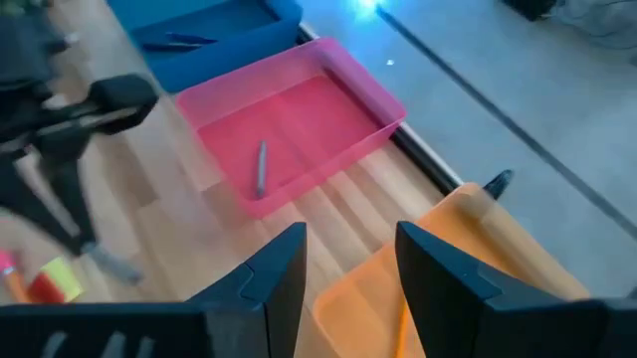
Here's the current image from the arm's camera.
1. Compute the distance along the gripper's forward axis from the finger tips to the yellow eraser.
0.191 m
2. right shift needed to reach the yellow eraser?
no
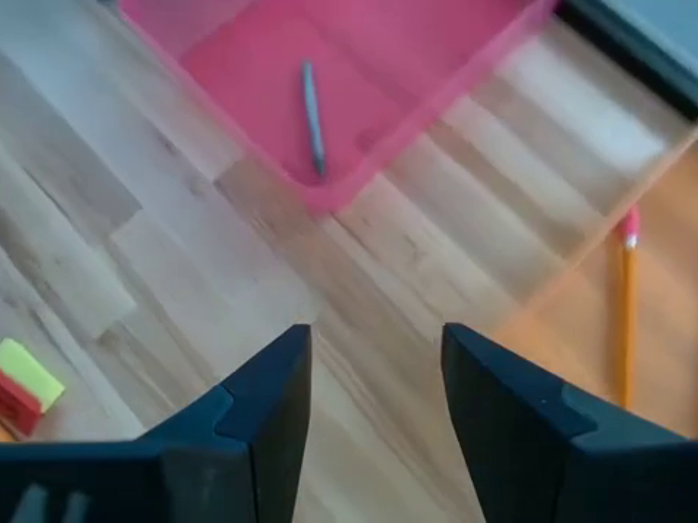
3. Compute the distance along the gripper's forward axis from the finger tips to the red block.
0.140 m
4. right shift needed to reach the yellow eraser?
no
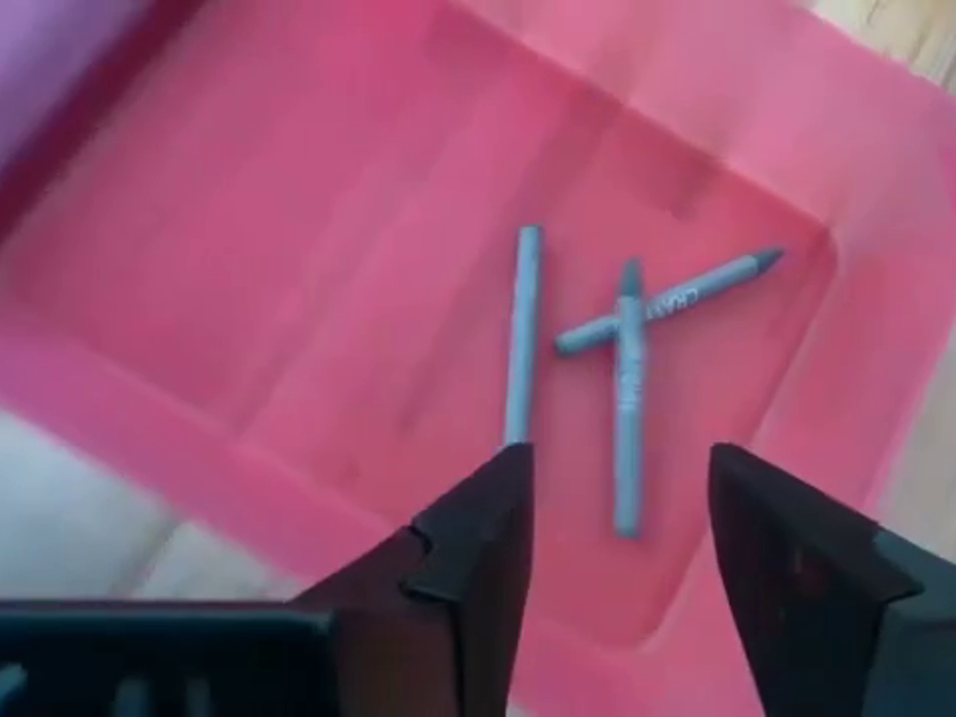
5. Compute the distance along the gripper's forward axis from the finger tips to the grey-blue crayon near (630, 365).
0.105 m
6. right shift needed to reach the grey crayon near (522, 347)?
no
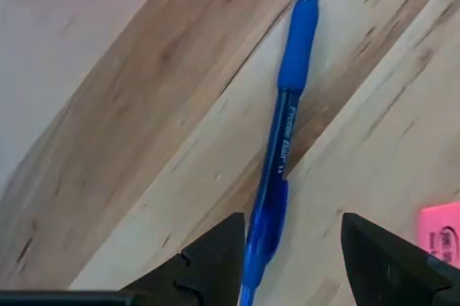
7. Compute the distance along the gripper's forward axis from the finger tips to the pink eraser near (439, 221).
0.042 m
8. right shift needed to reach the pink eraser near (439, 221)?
yes
